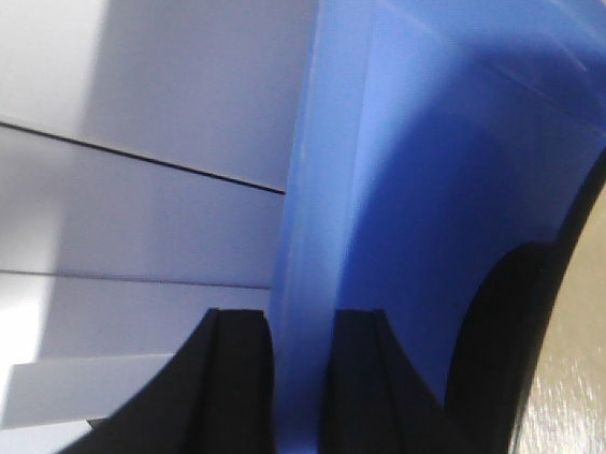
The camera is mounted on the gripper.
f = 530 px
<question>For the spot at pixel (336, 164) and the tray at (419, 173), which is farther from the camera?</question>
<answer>The tray at (419, 173).</answer>
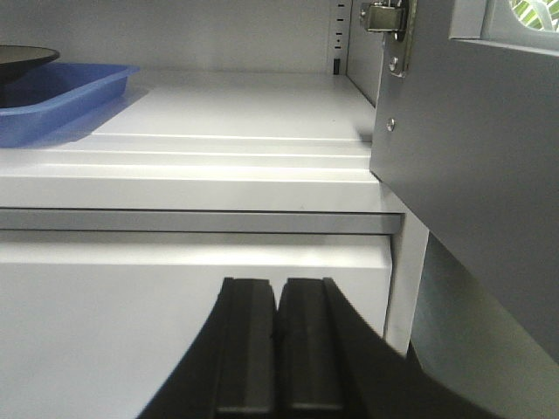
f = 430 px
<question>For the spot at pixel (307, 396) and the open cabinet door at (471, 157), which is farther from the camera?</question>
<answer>The open cabinet door at (471, 157).</answer>
